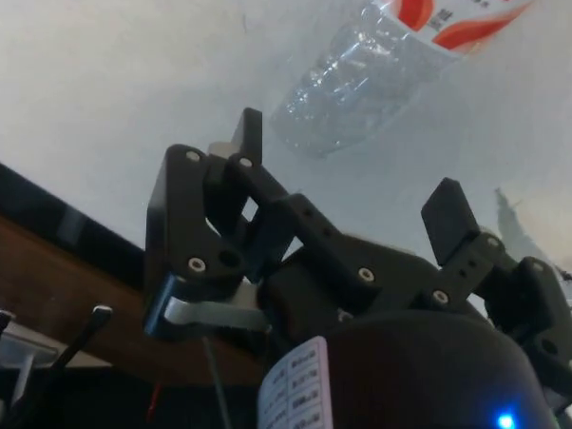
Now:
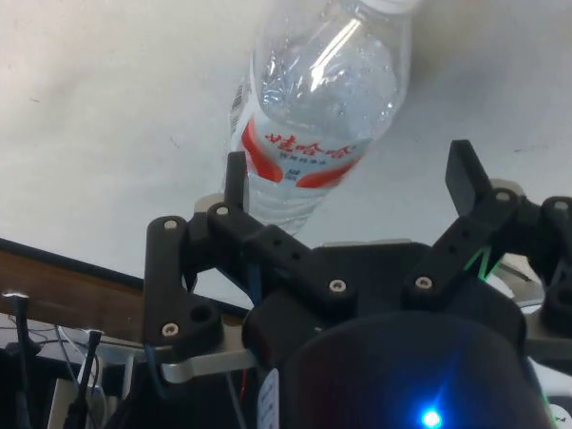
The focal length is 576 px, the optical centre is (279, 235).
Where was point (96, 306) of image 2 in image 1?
[21, 276]
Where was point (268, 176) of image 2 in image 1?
[410, 19]
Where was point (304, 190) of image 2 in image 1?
[436, 50]
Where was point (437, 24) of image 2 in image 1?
out of view
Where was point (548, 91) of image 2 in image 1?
out of view
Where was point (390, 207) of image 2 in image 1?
[434, 159]
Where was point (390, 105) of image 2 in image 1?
out of view
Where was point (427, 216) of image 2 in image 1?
[466, 177]
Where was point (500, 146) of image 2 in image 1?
out of view
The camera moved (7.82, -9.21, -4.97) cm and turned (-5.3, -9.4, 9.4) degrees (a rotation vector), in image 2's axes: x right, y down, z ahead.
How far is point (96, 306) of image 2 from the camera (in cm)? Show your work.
In image 1: (21, 276)
Lens distortion: small
With the camera's turn undone = (21, 276) rotated by (5.3, 9.4, -9.4) degrees = (133, 254)
Shift in y = 254 - 306 = -52 px
Pixels from centre = 254 - 235 = 19 px
Depth = (focal length * move down - pixels from centre * move ahead) / shift = (576 * (-9.21) - 19 * (-4.97)) / (-52) = (-5304.96 - (-94.43)) / (-52) = -5210.53 / (-52) = 100.2 cm
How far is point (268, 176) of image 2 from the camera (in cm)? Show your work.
In image 1: (410, 19)
Lens distortion: small
With the camera's turn undone = (410, 19) rotated by (5.3, 9.4, -9.4) degrees = (476, -85)
Shift in y = -85 - 176 = -261 px
Pixels from centre = -85 - 235 = -320 px
Depth = (focal length * move down - pixels from centre * move ahead) / shift = (576 * (-9.21) - (-320) * (-4.97)) / (-261) = (-5304.96 - 1590.4) / (-261) = -6895.36 / (-261) = 26.4 cm
